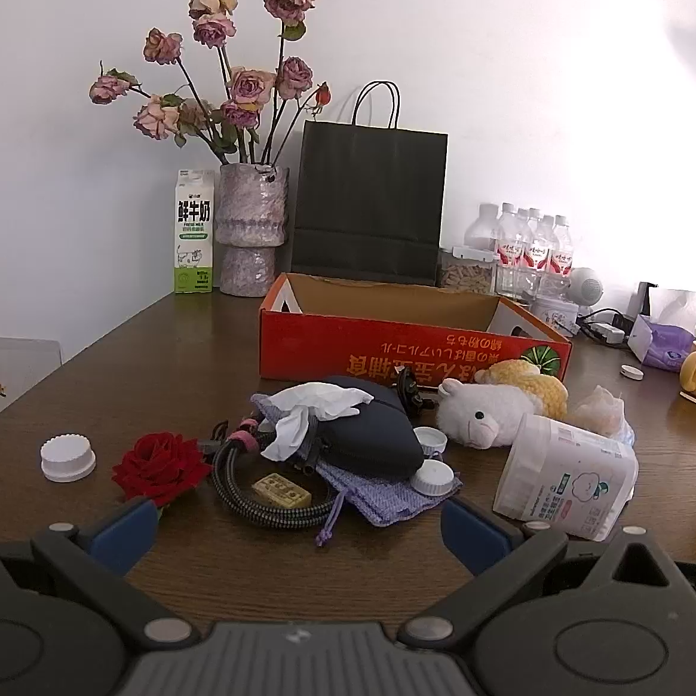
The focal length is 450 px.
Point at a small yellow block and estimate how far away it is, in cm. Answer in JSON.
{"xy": [281, 489], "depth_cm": 26.5}
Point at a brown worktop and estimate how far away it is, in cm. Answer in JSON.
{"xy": [196, 361], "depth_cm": 48.6}
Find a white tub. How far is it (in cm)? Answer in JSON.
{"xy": [564, 477], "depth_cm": 22.8}
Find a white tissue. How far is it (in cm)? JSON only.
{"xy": [325, 397], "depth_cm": 28.0}
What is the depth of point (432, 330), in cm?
39.8
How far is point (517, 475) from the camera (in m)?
0.242
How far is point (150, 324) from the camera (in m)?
0.601
